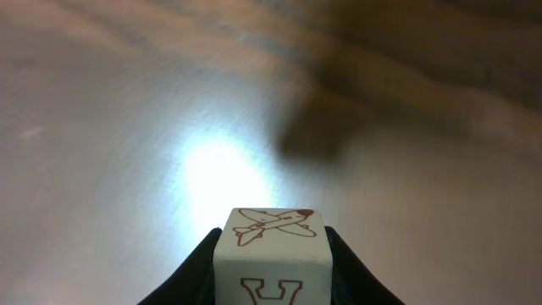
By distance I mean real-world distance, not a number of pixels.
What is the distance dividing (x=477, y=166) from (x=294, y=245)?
0.310 feet

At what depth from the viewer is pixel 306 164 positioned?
12.5 cm

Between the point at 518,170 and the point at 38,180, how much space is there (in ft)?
0.763

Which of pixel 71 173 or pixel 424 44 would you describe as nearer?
pixel 424 44

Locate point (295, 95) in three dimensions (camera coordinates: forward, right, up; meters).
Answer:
(0.115, 0.011, 0.023)

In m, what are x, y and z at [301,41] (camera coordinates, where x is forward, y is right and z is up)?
(0.108, 0.013, 0.043)

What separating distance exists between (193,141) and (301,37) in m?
0.066

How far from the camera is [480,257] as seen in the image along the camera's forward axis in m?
0.130

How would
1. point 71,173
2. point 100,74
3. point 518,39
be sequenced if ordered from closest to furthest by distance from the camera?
point 518,39, point 100,74, point 71,173

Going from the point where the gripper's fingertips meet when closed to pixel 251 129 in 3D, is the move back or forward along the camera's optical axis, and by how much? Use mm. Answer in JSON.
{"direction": "forward", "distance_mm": 28}

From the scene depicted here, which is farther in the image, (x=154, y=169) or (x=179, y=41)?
(x=154, y=169)

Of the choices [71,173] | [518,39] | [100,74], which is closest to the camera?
[518,39]

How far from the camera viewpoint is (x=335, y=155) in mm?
122

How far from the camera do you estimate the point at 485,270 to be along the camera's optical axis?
0.132 metres

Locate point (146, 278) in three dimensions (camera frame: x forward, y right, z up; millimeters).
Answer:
(163, -72, -76)

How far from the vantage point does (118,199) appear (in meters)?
0.145

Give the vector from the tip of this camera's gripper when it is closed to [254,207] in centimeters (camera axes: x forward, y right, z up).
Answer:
(4.1, -0.7, 0.7)

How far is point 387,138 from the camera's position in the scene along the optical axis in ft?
0.382

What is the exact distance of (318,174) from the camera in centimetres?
12.6

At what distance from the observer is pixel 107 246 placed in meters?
0.158

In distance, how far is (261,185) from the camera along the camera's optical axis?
132mm

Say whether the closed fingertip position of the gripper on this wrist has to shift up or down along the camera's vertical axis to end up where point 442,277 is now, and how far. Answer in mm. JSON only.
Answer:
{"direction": "down", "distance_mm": 28}

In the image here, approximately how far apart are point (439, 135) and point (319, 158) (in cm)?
5.0

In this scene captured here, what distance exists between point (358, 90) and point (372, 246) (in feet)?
0.253

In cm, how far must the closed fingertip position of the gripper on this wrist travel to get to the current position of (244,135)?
5.2

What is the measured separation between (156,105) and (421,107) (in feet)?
0.373

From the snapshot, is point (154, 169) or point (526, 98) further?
point (154, 169)
